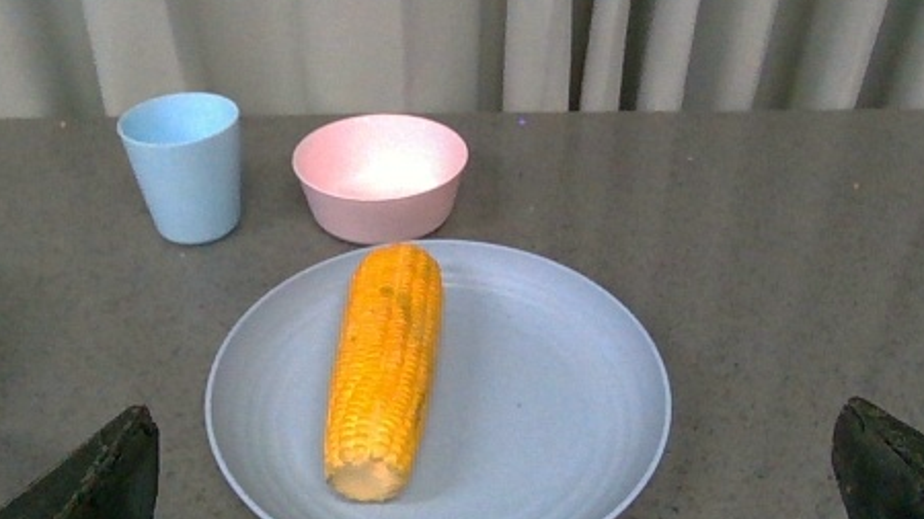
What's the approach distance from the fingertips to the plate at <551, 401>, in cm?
24.6cm.
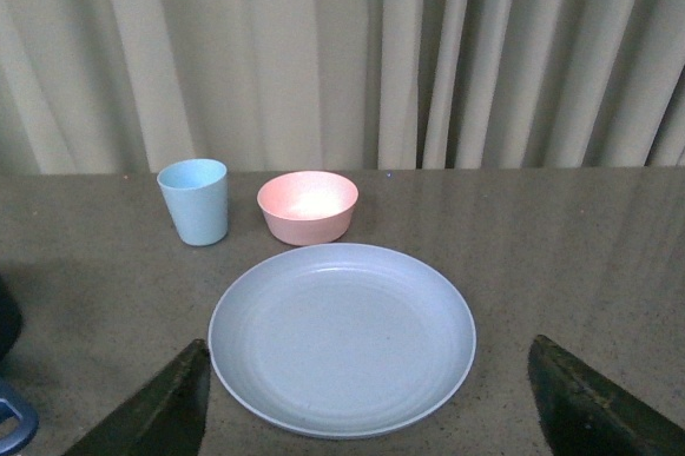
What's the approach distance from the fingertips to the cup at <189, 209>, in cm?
38.8cm.
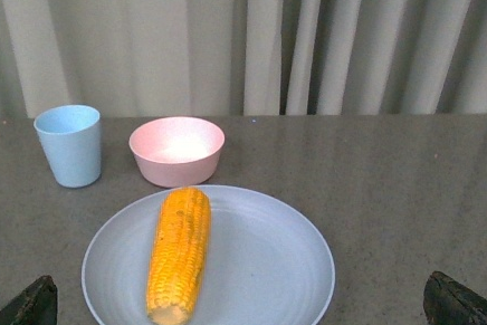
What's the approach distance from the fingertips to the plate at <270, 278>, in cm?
23.9cm.
